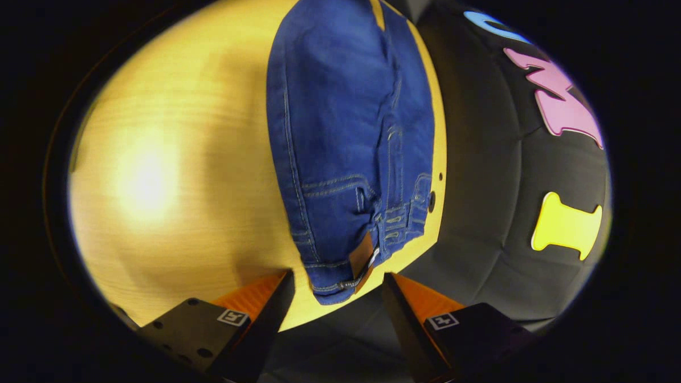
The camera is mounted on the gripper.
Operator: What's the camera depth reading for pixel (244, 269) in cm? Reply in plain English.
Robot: Seen from the camera, pixel (244, 269) lies at a depth of 11.4 cm.
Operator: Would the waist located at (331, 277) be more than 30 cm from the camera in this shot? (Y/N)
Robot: N
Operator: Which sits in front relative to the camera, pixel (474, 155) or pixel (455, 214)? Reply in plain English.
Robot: Looking at pixel (474, 155) and pixel (455, 214), the camera sits closer to pixel (474, 155).
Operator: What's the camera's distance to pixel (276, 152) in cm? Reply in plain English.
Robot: In this image, the depth of pixel (276, 152) is roughly 12.1 cm.
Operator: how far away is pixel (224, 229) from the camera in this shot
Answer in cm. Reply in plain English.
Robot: Seen from the camera, pixel (224, 229) lies at a depth of 10.4 cm.
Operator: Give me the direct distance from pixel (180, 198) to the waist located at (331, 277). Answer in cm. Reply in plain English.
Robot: The direct distance between pixel (180, 198) and the waist located at (331, 277) works out to 15.0 cm.
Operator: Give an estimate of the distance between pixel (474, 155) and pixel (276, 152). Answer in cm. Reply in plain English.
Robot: The estimated distance from pixel (276, 152) to pixel (474, 155) is 48.6 cm.
